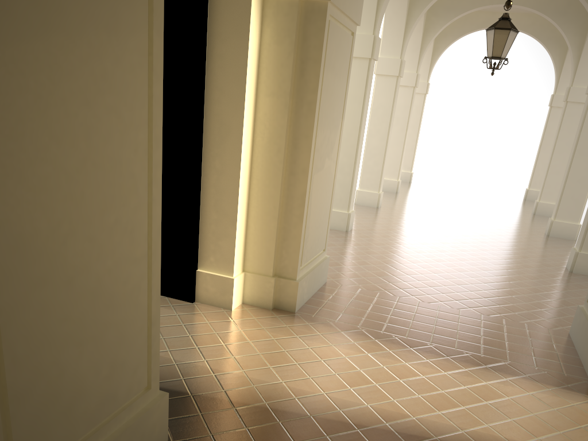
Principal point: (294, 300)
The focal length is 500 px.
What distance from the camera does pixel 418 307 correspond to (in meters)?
7.25

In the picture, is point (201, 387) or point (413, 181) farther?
point (413, 181)

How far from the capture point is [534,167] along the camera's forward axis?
1998 cm

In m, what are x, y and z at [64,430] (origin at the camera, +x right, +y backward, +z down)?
(-1.27, -2.78, 0.72)

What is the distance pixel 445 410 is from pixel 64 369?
3.40 metres

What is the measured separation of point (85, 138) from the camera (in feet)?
8.07

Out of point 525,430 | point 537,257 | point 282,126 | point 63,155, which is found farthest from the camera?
point 537,257

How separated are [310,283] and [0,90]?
5.25 meters

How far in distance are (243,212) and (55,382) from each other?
3.91m

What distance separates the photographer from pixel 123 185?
2807 millimetres

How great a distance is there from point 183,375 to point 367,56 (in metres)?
8.15

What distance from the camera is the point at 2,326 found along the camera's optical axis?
223 cm

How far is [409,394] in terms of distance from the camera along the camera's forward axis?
16.1ft

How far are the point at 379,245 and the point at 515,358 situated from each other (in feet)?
16.2

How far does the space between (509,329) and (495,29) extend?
4.64 m

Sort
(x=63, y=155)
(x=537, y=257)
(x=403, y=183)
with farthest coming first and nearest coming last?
(x=403, y=183) > (x=537, y=257) > (x=63, y=155)

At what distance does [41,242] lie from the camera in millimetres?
2334

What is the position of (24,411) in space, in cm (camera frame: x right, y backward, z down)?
(-132, -247, 54)

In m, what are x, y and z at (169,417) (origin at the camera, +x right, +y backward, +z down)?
(-1.03, -4.15, 0.97)

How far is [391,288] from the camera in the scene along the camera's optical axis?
312 inches

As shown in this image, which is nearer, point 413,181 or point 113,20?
point 113,20

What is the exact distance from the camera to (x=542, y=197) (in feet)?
54.9

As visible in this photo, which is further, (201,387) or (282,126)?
(282,126)
